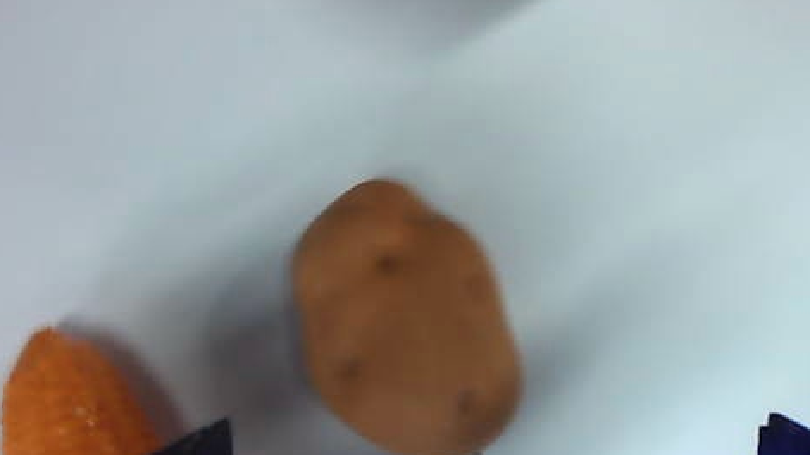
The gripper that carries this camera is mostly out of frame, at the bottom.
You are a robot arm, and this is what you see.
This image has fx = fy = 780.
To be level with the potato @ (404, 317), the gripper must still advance 9 cm.
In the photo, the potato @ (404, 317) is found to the left of the gripper.
